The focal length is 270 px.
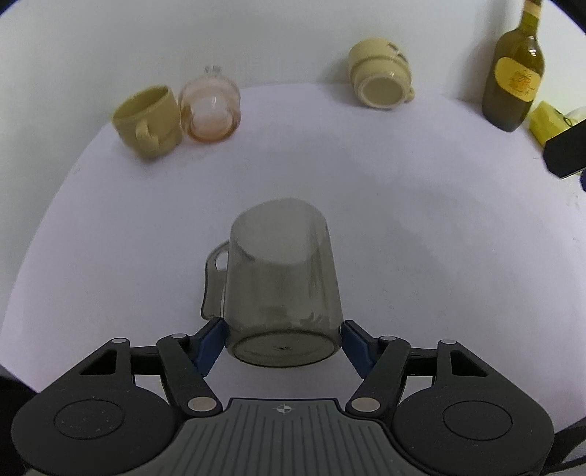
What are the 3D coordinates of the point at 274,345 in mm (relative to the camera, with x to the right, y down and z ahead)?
(-7, 42, 125)

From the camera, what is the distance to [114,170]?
1.154 ft

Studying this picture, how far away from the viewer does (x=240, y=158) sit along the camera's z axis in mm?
313

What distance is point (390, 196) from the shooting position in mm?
255

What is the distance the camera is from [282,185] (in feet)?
0.916

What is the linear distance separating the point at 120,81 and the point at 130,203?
0.265m

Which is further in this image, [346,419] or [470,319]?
[470,319]

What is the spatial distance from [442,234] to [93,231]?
400mm

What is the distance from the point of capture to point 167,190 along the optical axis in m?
0.302

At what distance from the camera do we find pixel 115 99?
37.3cm

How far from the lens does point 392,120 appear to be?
1.060ft

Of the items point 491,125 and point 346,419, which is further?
point 491,125

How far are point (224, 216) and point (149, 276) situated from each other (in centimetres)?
9.6

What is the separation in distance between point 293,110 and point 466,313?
334 mm

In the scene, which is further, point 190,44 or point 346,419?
point 190,44

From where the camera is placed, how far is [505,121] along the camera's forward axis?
27.9 centimetres

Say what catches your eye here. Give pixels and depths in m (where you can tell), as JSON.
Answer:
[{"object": "white table", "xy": [421, 226], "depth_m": 0.233}, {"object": "pink glass", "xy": [210, 110]}, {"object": "smoky grey see-through mug", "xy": [280, 289]}, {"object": "yellow cup", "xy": [148, 120], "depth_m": 0.260}]

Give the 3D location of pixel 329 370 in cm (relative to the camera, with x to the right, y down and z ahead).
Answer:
(2.8, 8.0, 17.9)
